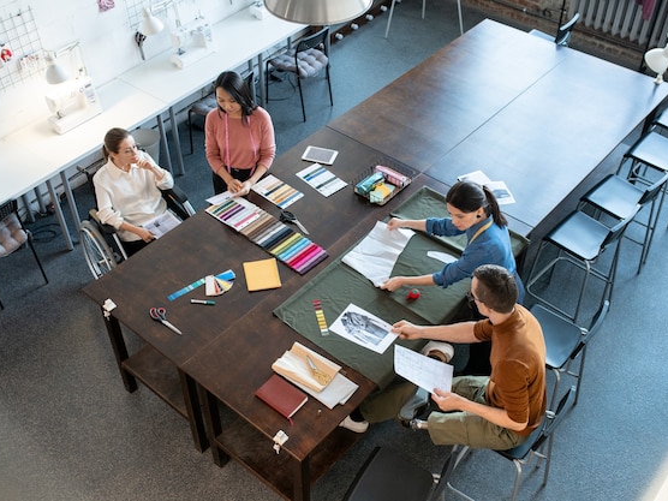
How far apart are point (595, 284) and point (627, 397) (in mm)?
965

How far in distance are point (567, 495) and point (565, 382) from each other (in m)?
0.77

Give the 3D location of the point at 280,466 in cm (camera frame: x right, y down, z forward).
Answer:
(-28, 113, 382)

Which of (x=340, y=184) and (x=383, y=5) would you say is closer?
(x=340, y=184)

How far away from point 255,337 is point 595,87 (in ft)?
11.3

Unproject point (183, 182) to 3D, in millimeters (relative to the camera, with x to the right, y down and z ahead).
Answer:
(-1246, -566, 6023)

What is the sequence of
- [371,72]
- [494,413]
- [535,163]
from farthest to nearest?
[371,72] > [535,163] > [494,413]

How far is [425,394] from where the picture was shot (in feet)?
12.2

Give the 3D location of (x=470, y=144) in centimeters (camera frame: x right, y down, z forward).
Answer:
(93, -72, 497)

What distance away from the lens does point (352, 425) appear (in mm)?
3880

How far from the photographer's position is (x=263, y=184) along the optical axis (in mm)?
4574

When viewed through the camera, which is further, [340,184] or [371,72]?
[371,72]

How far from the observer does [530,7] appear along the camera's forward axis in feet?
25.7

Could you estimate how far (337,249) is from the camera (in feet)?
13.7

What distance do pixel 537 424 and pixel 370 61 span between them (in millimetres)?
4798

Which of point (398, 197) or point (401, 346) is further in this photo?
point (398, 197)

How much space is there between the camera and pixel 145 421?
14.4 ft

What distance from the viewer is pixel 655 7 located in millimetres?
6894

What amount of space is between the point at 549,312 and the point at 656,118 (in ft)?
7.35

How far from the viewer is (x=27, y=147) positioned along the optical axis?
203 inches

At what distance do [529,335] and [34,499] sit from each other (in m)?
2.81

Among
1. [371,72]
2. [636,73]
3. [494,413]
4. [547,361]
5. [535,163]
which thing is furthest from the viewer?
[371,72]

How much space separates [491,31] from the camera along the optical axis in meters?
6.17
